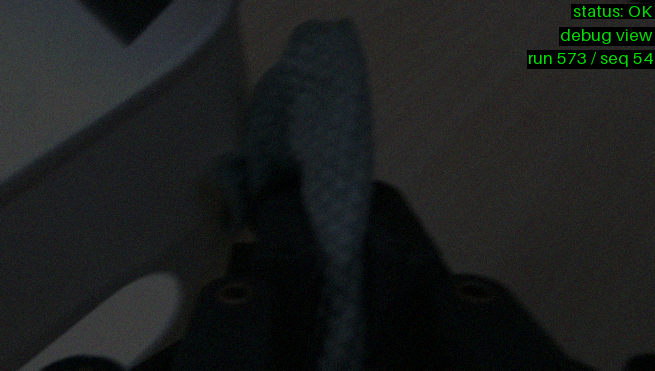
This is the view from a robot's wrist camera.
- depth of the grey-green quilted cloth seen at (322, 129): 9.2 cm
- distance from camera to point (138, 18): 9.3 cm
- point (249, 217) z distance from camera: 10.4 cm
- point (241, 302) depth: 6.7 cm
